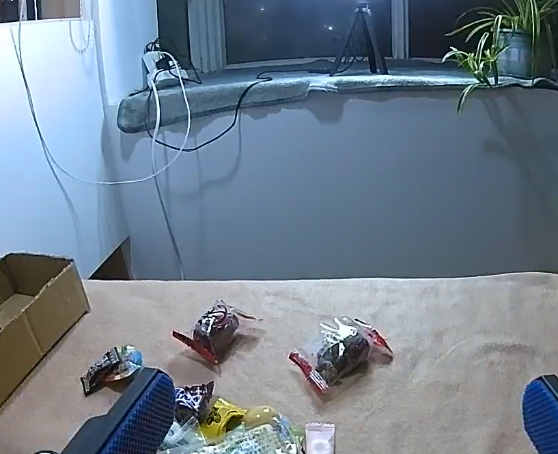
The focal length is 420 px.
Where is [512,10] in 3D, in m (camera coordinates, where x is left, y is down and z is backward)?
(-0.475, -0.478, -0.713)

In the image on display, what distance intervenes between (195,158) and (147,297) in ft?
1.527

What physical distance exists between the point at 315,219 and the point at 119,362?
602 mm

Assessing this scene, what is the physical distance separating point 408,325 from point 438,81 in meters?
0.552

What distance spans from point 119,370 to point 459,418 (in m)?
0.293

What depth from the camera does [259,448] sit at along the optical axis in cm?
24.0

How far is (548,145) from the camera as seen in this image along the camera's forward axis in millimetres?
739

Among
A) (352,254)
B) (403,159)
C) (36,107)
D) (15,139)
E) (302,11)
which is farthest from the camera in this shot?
(302,11)

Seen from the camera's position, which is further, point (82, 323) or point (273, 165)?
point (273, 165)

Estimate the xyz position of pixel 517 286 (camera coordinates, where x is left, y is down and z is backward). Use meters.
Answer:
(-0.264, 0.065, -0.413)

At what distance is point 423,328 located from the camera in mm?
379

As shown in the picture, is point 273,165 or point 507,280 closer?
point 507,280

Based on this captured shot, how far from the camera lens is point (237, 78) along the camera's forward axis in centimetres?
92.4

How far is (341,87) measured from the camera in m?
0.777

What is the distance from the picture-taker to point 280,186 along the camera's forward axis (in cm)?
87.9

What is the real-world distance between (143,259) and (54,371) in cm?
65.5

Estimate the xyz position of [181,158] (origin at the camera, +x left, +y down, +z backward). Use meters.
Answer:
(0.214, -0.149, -0.893)

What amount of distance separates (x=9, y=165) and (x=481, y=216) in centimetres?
91.9

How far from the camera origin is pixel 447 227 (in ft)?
2.783

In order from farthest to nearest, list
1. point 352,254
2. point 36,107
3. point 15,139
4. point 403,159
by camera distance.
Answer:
1. point 352,254
2. point 403,159
3. point 36,107
4. point 15,139

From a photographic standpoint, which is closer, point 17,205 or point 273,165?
point 17,205

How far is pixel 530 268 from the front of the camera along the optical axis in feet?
2.807

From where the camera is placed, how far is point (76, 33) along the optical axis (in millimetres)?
737
